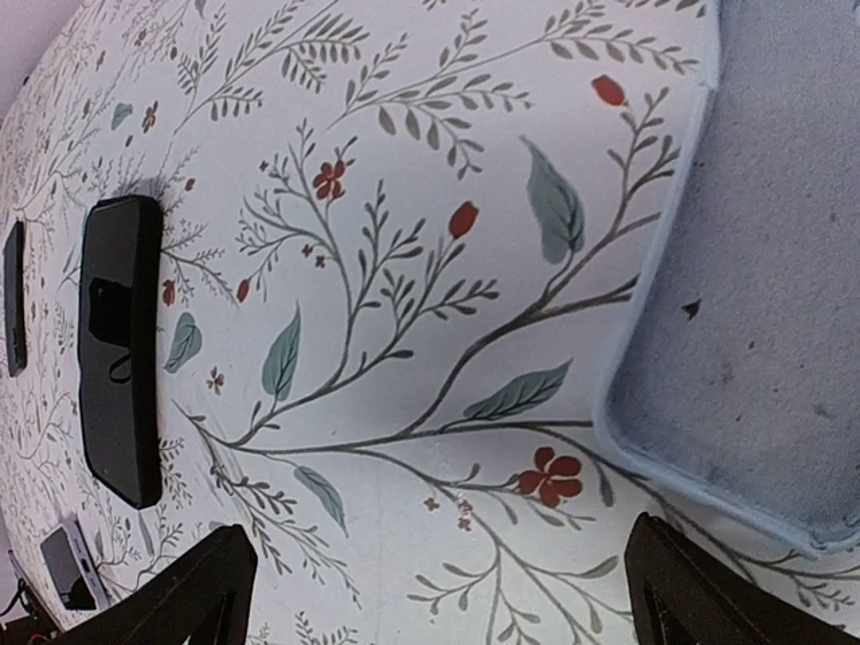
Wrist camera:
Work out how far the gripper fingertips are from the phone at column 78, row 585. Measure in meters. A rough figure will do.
The fingertips are 0.35 m from the phone at column 78, row 585.
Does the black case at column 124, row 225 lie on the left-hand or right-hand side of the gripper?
Left, judging by the image.
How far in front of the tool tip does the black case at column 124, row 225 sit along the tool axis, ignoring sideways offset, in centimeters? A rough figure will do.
I'd say 12 cm.
